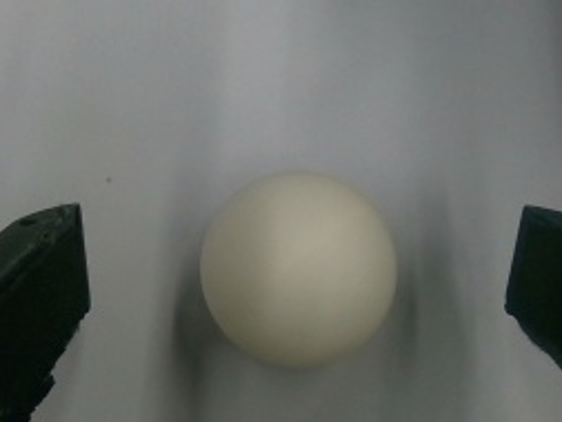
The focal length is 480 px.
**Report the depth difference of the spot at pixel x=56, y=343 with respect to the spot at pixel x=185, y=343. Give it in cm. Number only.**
-4.5

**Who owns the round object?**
The photo can't show who owns it.

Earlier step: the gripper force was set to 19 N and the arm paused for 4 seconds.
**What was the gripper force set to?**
The gripper force was set to 19 N.

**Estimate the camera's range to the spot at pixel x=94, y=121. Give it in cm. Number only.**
14.0

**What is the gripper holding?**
The gripper isn't holding anything; its dark fingers are open.

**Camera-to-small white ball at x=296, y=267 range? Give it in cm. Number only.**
8.8

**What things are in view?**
pale round ball, two dark gripper fingers, light grey surface

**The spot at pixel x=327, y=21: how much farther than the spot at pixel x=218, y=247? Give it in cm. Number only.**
4.8

